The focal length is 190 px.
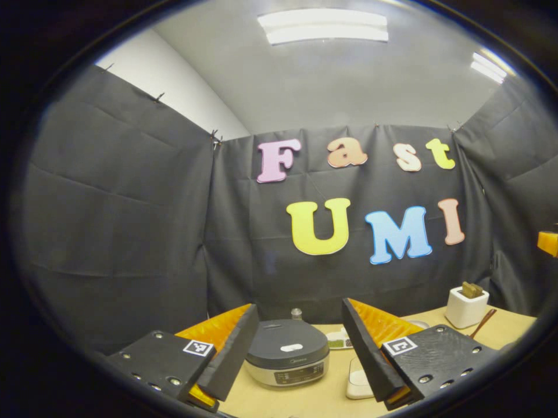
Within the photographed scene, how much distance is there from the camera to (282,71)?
1.760 metres

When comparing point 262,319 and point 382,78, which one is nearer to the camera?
point 262,319

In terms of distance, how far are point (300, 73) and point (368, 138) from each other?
165.1 cm

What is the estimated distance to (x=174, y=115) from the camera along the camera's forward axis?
0.956m

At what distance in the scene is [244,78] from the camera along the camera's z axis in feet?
6.240

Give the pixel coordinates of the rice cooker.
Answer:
(287, 351)

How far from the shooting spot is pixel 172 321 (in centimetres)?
66.8

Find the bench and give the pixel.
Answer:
[310,400]

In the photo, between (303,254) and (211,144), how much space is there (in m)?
1.169

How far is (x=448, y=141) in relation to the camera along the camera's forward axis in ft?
2.919

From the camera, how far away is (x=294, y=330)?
1.312ft

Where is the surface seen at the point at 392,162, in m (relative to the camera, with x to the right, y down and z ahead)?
(0.707, -0.343, 0.979)

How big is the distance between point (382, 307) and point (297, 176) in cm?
101.4

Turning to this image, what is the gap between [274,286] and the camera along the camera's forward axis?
0.933 m

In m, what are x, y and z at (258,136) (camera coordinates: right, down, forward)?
(-0.170, -0.633, 1.319)

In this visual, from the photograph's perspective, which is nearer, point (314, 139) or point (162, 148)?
point (162, 148)

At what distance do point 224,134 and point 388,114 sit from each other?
2591mm

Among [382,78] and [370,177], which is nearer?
[370,177]

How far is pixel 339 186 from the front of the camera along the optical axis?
102.3 cm

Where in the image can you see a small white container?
[358, 383]
